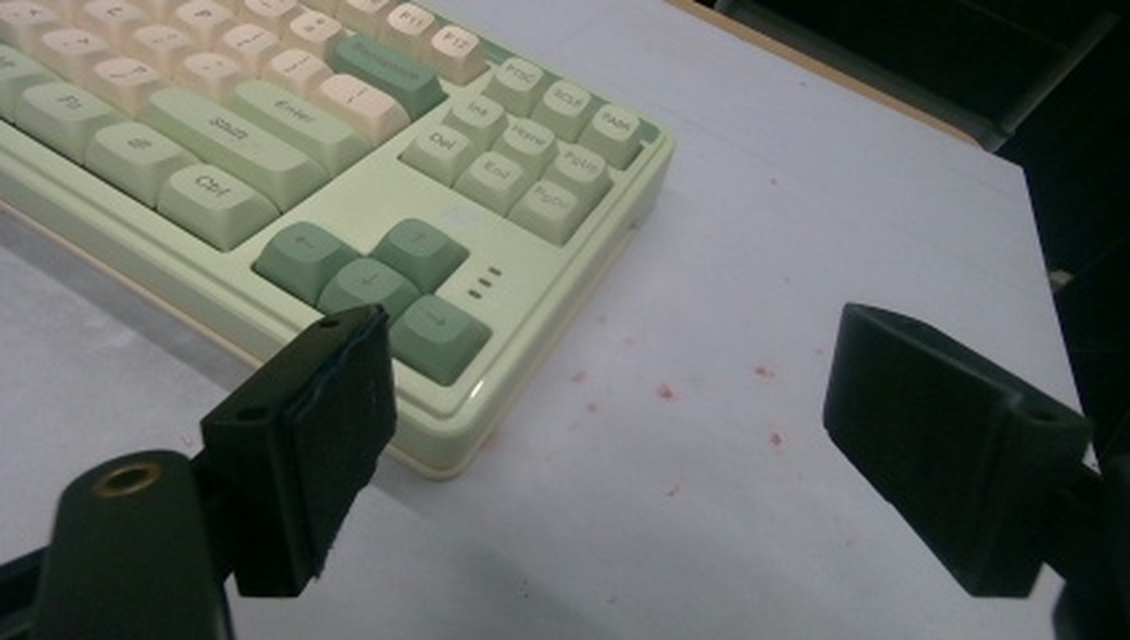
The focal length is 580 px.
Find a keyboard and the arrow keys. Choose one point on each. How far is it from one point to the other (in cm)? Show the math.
Keyboard: pixel (331, 148), depth: about 16.3 cm
Arrow keys: pixel (379, 286), depth: about 13.6 cm
Offset across the image: about 4.6 cm
Depth offset = 16.3 - 13.6 = 2.7 cm
Distance = sqrt(offset across the image^2 + depth offset^2) = sqrt(4.6^2 + 2.7^2) = 5.3 cm
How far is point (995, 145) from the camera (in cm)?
140.8
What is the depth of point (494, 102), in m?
0.189
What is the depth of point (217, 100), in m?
0.168
